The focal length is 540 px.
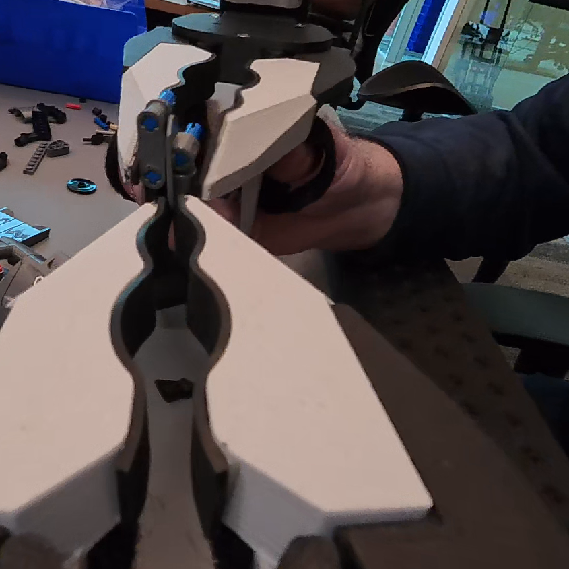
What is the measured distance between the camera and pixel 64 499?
0.063 meters

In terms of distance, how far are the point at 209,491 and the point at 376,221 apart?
32.2cm

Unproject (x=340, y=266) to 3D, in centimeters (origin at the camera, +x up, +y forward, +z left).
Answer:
(1.4, 40.7, -3.5)

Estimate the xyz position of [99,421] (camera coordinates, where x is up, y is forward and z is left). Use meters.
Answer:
(-0.019, 0.071, 0.026)

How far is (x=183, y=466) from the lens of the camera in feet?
0.802

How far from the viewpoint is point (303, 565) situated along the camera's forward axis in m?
0.061

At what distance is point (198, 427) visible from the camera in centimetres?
7.7

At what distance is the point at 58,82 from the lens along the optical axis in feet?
1.864

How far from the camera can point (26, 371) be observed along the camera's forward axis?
0.250 feet

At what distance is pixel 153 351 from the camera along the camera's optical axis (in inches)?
11.64

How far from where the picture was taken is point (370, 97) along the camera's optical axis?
0.564m

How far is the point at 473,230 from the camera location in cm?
41.9

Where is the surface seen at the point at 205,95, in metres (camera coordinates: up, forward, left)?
(0.074, 0.207, 0.032)
